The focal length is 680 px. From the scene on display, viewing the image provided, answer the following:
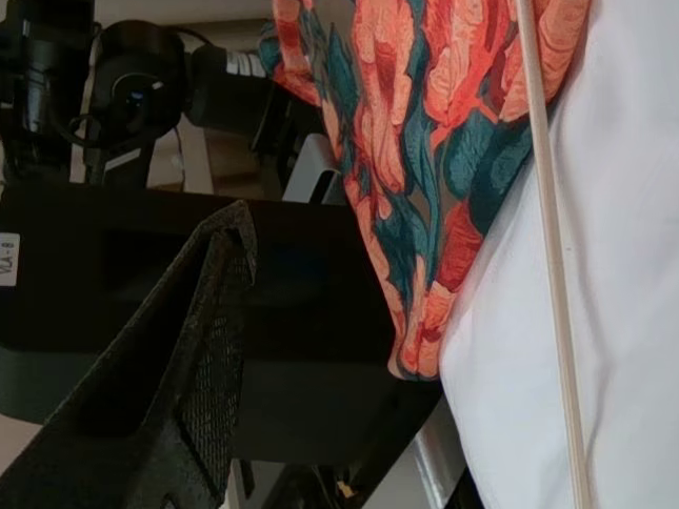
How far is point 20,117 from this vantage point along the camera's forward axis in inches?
24.54

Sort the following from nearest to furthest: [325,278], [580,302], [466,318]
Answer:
1. [580,302]
2. [466,318]
3. [325,278]

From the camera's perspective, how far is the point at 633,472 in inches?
5.86

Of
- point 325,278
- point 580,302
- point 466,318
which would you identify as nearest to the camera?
point 580,302

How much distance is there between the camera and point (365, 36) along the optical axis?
0.938ft

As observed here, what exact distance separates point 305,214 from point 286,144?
212 millimetres

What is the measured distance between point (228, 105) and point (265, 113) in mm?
38

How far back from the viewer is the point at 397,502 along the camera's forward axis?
41.8 cm

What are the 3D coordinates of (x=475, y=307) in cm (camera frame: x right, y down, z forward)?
(4.7, 1.8, 22.9)

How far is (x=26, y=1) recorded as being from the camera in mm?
570

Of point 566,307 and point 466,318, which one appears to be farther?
point 466,318

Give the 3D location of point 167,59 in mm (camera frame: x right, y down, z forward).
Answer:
(-149, -175, 643)

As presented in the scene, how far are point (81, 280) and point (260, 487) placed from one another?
250mm

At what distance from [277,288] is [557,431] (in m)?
0.312

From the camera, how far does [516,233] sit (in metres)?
0.192

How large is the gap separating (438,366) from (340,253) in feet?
0.745

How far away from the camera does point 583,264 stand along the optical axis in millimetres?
164

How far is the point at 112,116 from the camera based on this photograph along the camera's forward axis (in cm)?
63.7

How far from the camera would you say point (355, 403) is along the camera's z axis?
17.92 inches

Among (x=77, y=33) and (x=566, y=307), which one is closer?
(x=566, y=307)

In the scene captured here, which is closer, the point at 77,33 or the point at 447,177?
the point at 447,177

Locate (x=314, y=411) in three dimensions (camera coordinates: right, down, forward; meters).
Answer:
(-0.014, 0.103, 0.454)

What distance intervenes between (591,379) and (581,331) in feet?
0.039
